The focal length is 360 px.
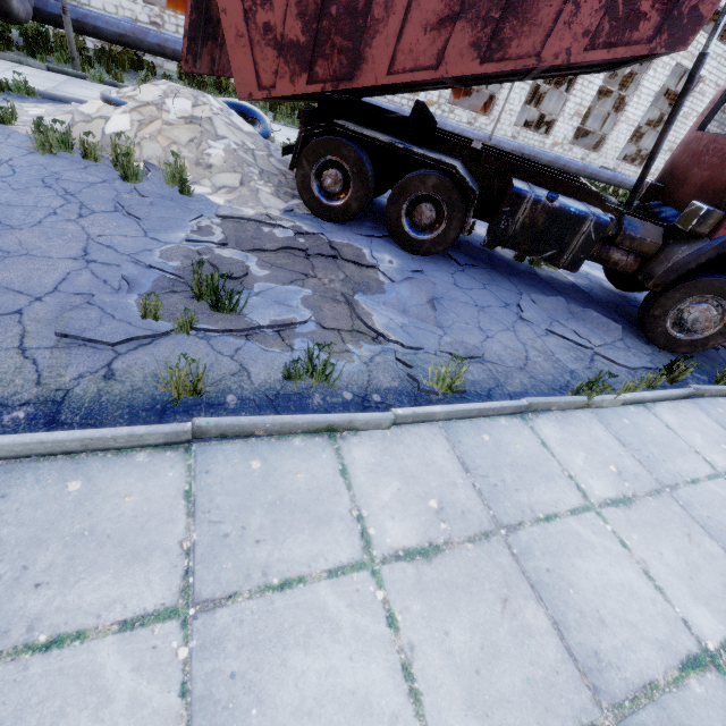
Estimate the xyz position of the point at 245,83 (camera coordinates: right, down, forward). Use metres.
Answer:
(-1.68, -4.01, 5.20)

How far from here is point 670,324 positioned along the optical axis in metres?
5.59

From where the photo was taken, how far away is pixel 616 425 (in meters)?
3.94

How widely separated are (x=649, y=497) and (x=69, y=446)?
14.7ft

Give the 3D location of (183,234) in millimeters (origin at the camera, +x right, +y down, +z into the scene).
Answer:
(-2297, -1645, 4637)

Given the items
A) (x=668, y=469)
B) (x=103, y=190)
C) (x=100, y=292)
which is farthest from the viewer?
(x=103, y=190)

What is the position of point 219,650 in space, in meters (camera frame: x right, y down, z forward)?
(-0.67, 1.35, 1.70)

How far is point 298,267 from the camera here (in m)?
4.79

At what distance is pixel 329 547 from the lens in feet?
7.16

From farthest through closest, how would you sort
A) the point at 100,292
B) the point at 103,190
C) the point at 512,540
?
the point at 103,190 → the point at 100,292 → the point at 512,540

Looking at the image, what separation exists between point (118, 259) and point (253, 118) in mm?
6184

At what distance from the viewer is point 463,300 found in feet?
17.6

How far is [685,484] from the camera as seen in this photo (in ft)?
11.5

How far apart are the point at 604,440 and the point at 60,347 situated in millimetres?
4931

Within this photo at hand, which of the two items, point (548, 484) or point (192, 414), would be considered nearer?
point (192, 414)

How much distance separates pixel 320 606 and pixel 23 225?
15.7ft

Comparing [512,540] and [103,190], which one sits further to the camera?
[103,190]

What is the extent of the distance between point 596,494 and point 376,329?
2.53 metres

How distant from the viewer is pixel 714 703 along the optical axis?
6.84ft

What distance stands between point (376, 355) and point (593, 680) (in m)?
2.78

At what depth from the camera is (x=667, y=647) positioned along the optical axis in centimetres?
226

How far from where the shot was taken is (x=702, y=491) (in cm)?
348

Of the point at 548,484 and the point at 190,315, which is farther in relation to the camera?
the point at 190,315
